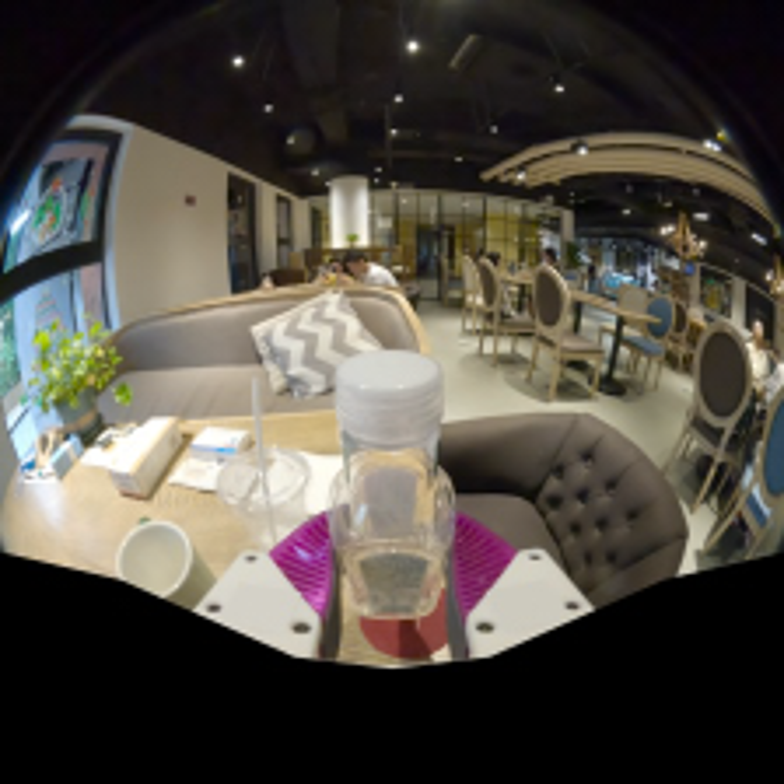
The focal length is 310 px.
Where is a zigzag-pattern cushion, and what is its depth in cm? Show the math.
Location: (309, 348)
Endpoints: (284, 373), (356, 318)
Size in pixels = √((356 - 284)² + (373 - 318)²) = 91 px
Physical size ≈ 36.3 cm
Distance = focal length · physical size / size in pixels = 310 · 36.3 / 91 = 123.7 cm
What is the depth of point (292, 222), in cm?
519.3
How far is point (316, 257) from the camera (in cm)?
409.7
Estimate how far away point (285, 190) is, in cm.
431.8
